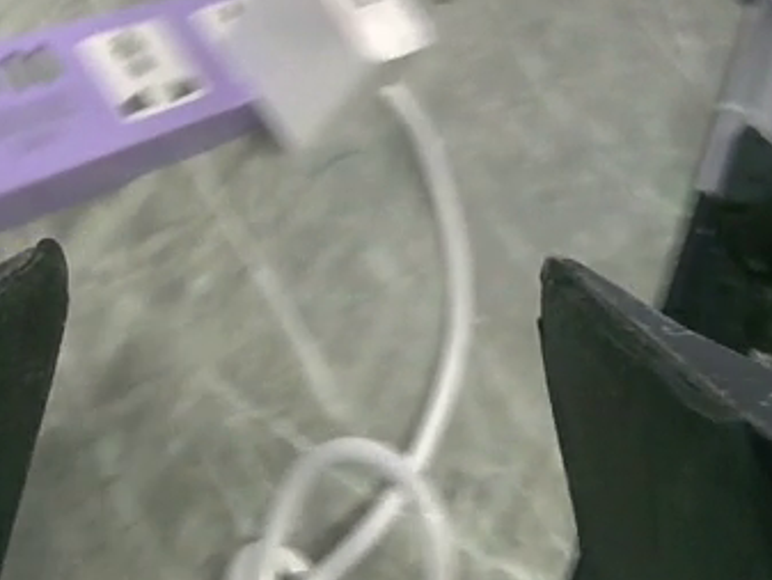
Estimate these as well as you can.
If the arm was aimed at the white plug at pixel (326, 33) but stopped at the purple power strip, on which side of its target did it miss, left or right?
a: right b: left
b
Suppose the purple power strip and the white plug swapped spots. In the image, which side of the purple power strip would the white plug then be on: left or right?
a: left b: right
a
